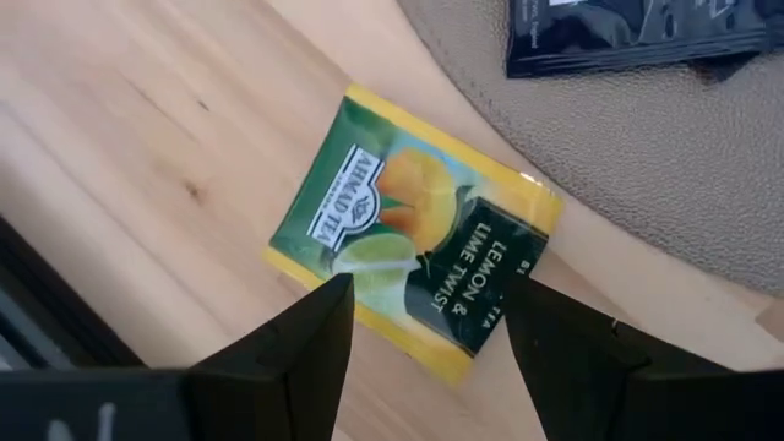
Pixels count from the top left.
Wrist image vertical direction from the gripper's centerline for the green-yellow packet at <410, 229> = Up.
